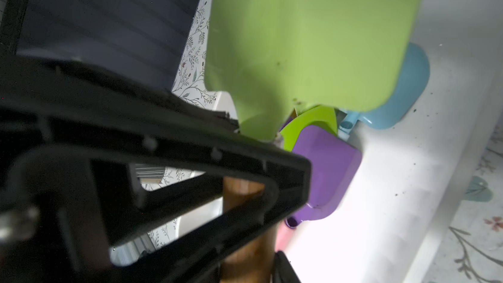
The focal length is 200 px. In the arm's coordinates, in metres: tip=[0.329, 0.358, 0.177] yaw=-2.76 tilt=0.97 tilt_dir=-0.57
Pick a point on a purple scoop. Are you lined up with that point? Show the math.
Purple scoop: pixel (335, 159)
Going straight down, the gripper lands at: (346, 232)
Error right in the picture ≈ 0.007 m (as if seen from straight overhead; perspective puts the point's pixel left of the landing spot)
Error up in the picture ≈ 0.066 m
Picture right, in the arm's axes = (cos(yaw), sin(yaw)) = (cos(-2.76), sin(-2.76)) = (-0.928, -0.372)
Picture up, in the arm's axes = (-sin(yaw), cos(yaw)) = (0.372, -0.928)
Move = error right * picture right + error up * picture up = 0.007 * (-0.928, -0.372) + 0.066 * (0.372, -0.928) = (0.018, -0.064) m
Goal = tip + move = (0.329, 0.358) + (0.018, -0.064) = (0.347, 0.294) m
Length of the move = sqrt(0.018^2 + (-0.064)^2) = 0.066 m
Lined up (within 0.02 m)? 0.066 >= 0.02, so no
